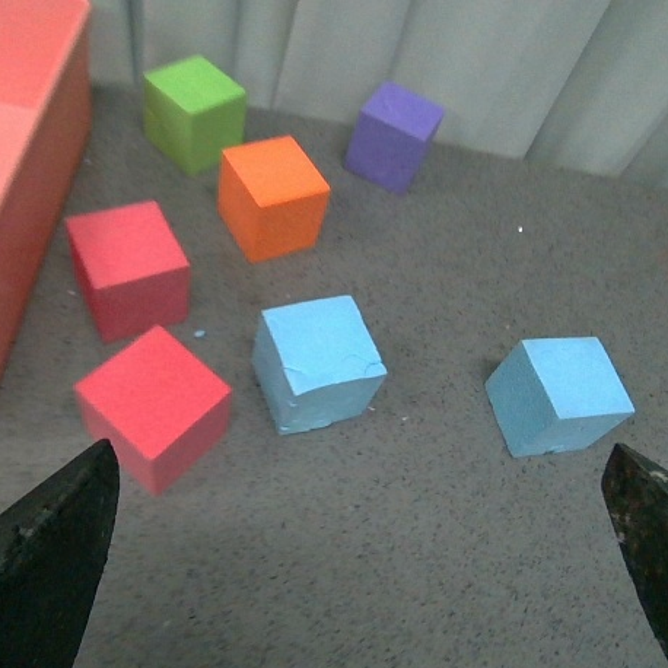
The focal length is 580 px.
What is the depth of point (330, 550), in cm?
33.9
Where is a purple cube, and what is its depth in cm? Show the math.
Location: (397, 123)
Endpoints: (369, 179), (412, 93)
Size in the image = √((412 − 369)² + (179 − 93)²) = 96 px
True size ≈ 8.2 cm
Depth = focal length × true size ÷ size in the image = 580 × 8.2 ÷ 96 = 49.5 cm
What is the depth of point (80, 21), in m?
0.40
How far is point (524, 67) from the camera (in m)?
0.53
